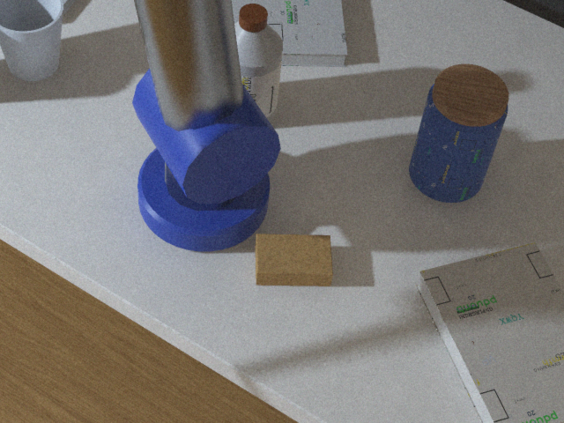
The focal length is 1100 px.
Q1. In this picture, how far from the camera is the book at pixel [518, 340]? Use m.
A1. I'd estimate 1.073 m.

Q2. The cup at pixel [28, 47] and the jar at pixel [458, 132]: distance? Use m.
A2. My estimate is 0.479 m.

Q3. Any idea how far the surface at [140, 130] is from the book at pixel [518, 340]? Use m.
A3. I get 0.473 m.

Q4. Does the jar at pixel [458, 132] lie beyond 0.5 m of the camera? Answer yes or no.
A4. Yes.

